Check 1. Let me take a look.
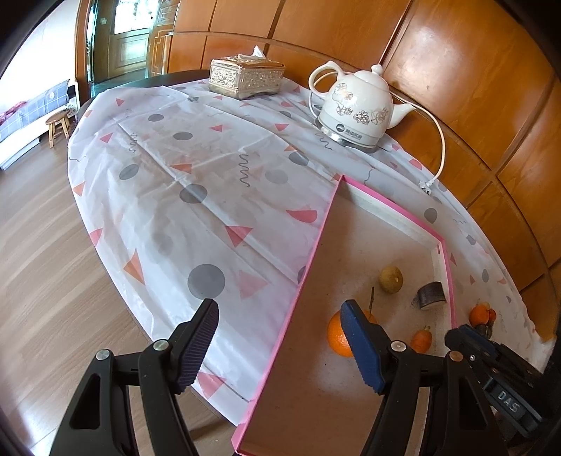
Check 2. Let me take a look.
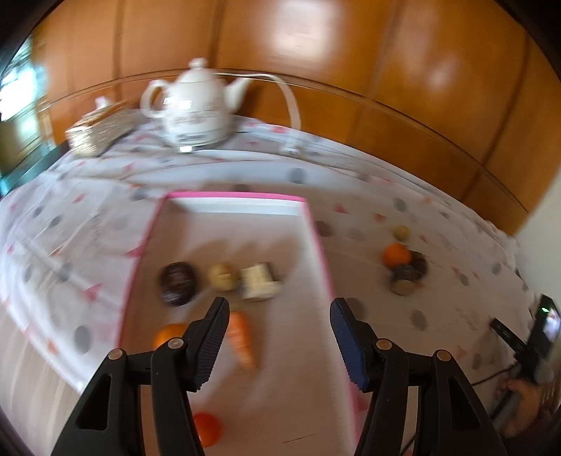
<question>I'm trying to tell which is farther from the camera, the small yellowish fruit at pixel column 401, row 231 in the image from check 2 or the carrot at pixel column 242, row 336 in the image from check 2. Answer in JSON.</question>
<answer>{"estimate": "small yellowish fruit"}</answer>
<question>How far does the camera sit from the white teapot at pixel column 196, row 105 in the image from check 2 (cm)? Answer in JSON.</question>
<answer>{"estimate_cm": 31.9}</answer>
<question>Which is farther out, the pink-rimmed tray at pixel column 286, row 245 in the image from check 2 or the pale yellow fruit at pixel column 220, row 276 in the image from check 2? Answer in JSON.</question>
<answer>{"estimate": "pink-rimmed tray"}</answer>
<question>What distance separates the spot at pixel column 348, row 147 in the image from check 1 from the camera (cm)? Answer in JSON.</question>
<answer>{"estimate_cm": 38.9}</answer>
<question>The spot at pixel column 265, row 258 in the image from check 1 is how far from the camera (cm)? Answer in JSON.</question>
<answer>{"estimate_cm": 19.2}</answer>
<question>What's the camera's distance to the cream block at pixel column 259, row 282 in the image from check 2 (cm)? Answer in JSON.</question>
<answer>{"estimate_cm": 18.7}</answer>
